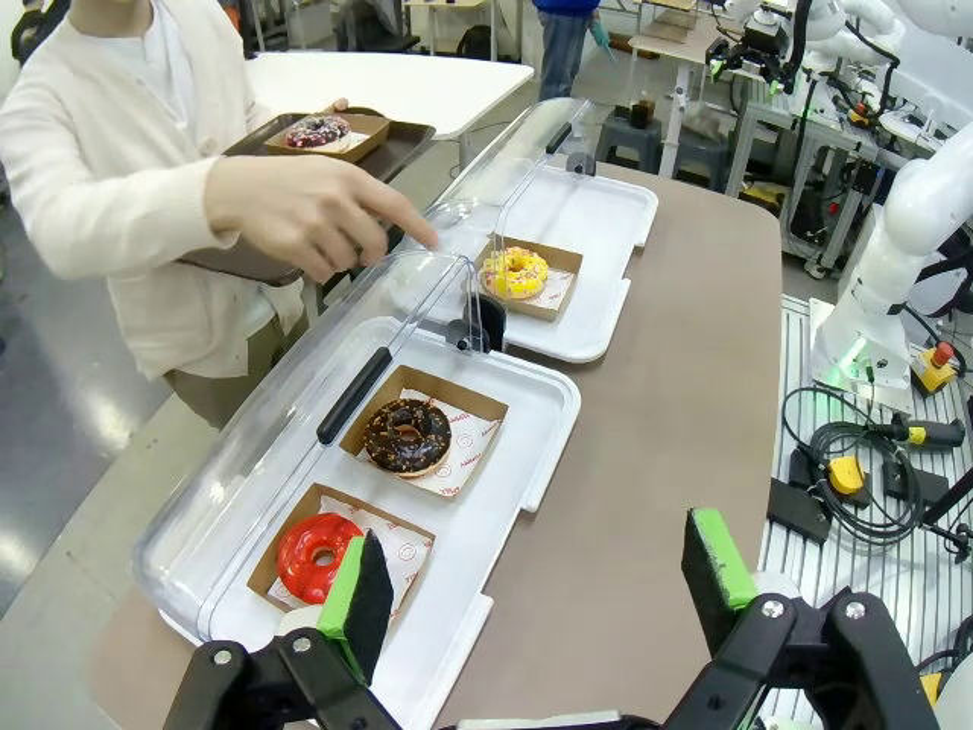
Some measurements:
Is the chocolate donut located at (406, 434) nearer to the camera than the yellow donut located at (514, 272), or the other way round? -> In this photo, of the yellow donut located at (514, 272) and the chocolate donut located at (406, 434), the one closer to the camera is the chocolate donut.
The chocolate donut located at (406, 434): how wide? -> The physical width of the chocolate donut located at (406, 434) comes out to 4 inches.
I'd like the distance from the camera to the tray located at (406, 140). -> The tray located at (406, 140) sits 26 inches from the camera.
When you look at this photo, can you tell me which of the two, the cardboard box located at (558, 259) or the red donut located at (323, 533), is positioned farther away from the camera that took it? -> Out of the cardboard box located at (558, 259) and the red donut located at (323, 533), the one further from the camera is the cardboard box.
